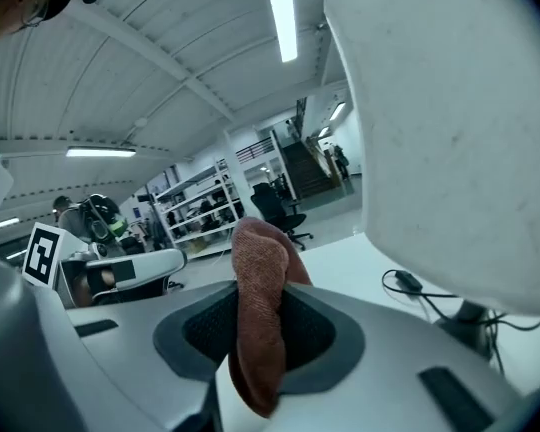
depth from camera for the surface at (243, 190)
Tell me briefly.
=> Approximately 3.1 meters.
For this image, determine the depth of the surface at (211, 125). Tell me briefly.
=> Estimated at 2.9 meters.
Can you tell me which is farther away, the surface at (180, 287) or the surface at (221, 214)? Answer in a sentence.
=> My answer is the surface at (221, 214).
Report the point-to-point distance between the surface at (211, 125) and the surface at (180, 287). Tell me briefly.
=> 3.4 meters or so.
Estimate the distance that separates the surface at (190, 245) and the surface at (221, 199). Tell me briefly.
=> ~1.4 meters
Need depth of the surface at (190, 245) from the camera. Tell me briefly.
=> Looks like 3.3 meters.
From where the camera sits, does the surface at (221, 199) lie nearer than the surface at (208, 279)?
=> no
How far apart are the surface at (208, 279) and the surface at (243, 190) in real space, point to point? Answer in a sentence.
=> I'd say 1.9 meters.
